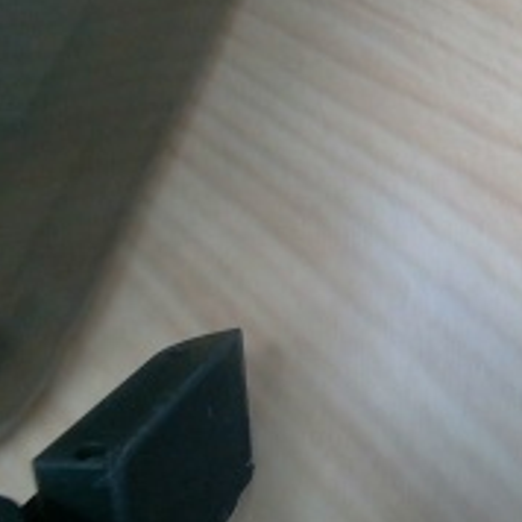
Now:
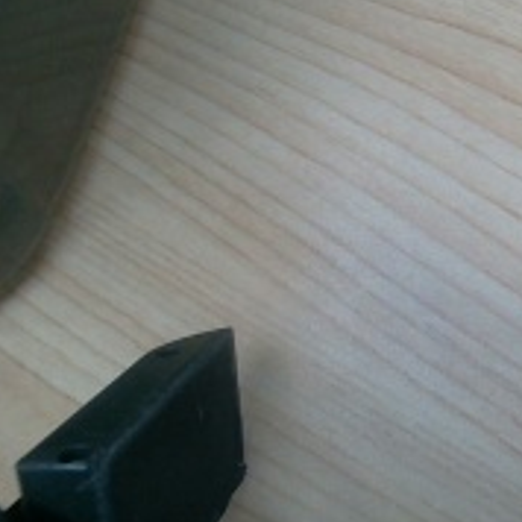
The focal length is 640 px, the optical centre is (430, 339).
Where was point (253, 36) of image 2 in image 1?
[312, 144]
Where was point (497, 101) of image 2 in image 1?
out of view
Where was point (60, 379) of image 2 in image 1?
out of view
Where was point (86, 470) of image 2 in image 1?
on the gripper
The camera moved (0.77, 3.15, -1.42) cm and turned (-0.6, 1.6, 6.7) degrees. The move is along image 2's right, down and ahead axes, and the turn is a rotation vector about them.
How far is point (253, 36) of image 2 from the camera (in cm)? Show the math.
In image 1: (312, 144)
Lens distortion: small
Without the rotation = (312, 144) rotated by (0.6, -1.6, -6.7) degrees = (270, 152)
Shift in y = 152 − 36 = 116 px
Pixels from centre = 152 − 339 = -187 px
Depth = (focal length × move down − pixels from centre × move ahead) / shift = (640 × 3.15 − (-187) × (-1.42)) / 116 = (2016 − 265.54) / 116 = 1750.46 / 116 = 15.1 cm
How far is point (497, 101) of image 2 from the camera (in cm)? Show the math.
In image 1: out of view, so can't triangulate
Estimated depth ≈ 13.8 cm
